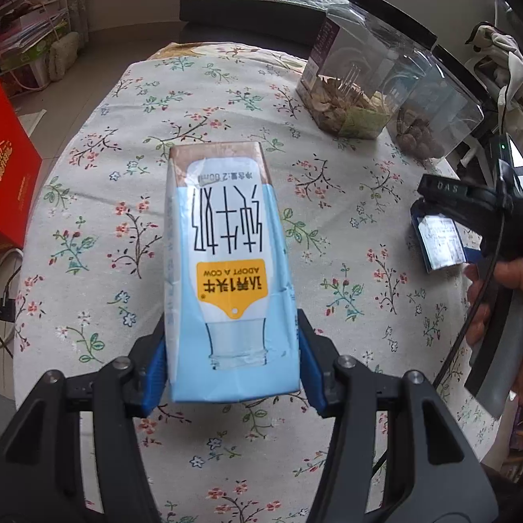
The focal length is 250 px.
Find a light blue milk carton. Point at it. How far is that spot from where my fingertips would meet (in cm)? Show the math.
Where the fingertips would meet: pixel (232, 317), depth: about 13.1 cm
Light blue milk carton: pixel (231, 313), depth: about 8.4 cm
Ahead = object depth - fingertip depth = 8.4 - 13.1 = -4.7 cm
Right of the fingertips: about 0.0 cm
Down from the fingertips: about -1.4 cm
Total distance = sqrt(ahead^2 + right^2 + down^2) = sqrt((-4.7)^2 + 0.0^2 + (-1.4)^2) = 4.9 cm
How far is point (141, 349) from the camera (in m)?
0.083
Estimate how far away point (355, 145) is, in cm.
23.0
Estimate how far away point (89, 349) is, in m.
0.129
